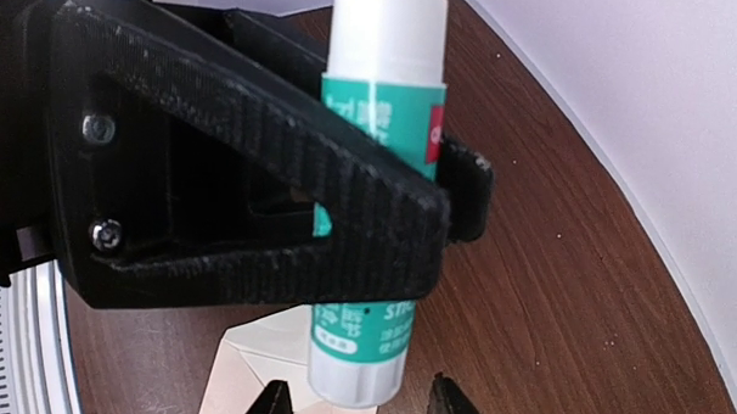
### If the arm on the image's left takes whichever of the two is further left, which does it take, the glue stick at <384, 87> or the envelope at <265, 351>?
the envelope

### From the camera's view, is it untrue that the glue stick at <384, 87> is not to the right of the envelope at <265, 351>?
yes

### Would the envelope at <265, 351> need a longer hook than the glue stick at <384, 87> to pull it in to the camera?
yes

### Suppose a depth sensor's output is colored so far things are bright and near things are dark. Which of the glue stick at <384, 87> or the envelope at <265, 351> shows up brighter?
the envelope

